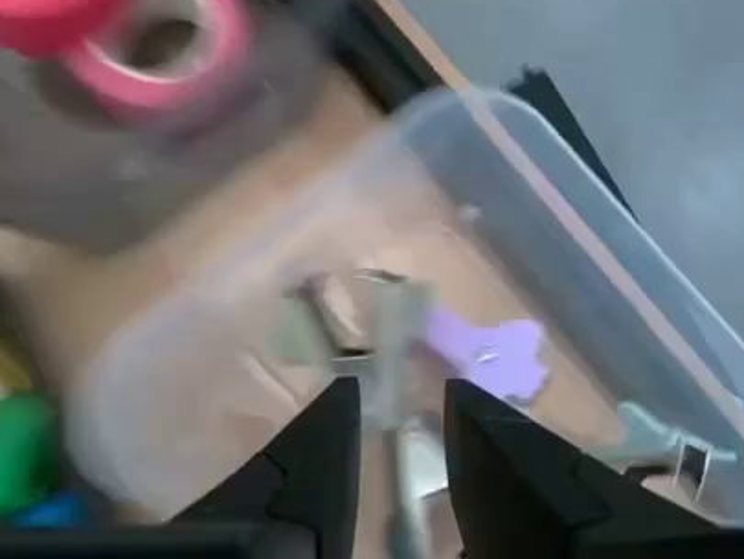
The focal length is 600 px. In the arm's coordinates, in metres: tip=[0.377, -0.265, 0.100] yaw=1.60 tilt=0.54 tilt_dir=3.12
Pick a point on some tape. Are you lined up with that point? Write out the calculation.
Tape: at (35, 11)
Going straight down, the gripper lands at: (371, 407)
Error right in the picture ≈ -0.104 m
Error up in the picture ≈ 0.116 m
Picture right, in the arm's axes = (cos(yaw), sin(yaw)) = (cos(1.60), sin(1.60)) = (-0.029, 1.000)
Picture up, in the arm's axes = (-sin(yaw), cos(yaw)) = (-1.000, -0.029)
Move = error right × picture right + error up × picture up = -0.104 × (-0.029, 1.000) + 0.116 × (-1.000, -0.029) = (-0.113, -0.107) m
New position = tip + move = (0.377, -0.265) + (-0.113, -0.107) = (0.264, -0.372) m
Length of the move = √((-0.113)² + (-0.107)²) = 0.156 m
Lined up (within 0.02 m)? 0.156 ≥ 0.02, so no
